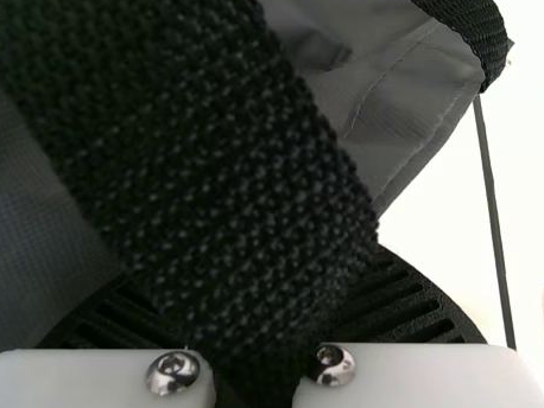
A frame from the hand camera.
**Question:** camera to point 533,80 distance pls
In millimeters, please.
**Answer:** 600 millimeters.

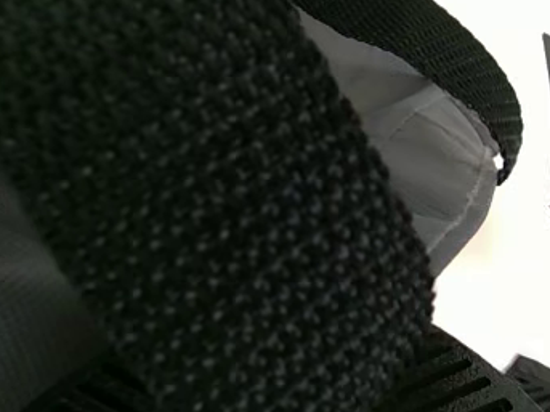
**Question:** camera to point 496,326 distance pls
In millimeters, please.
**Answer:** 424 millimeters.

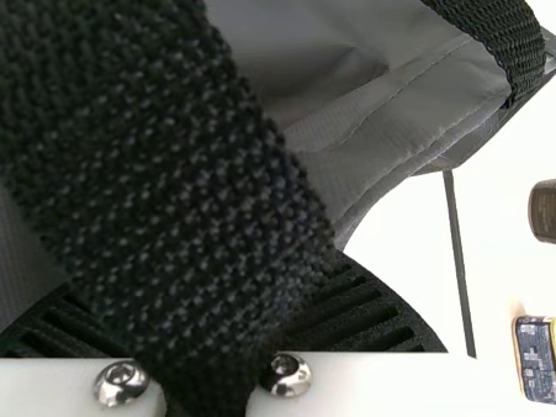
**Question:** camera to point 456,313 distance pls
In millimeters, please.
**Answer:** 498 millimeters.

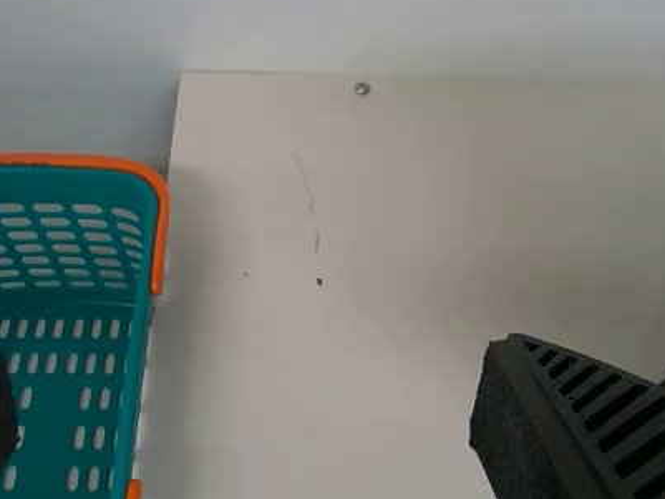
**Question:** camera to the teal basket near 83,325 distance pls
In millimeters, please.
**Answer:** 625 millimeters.

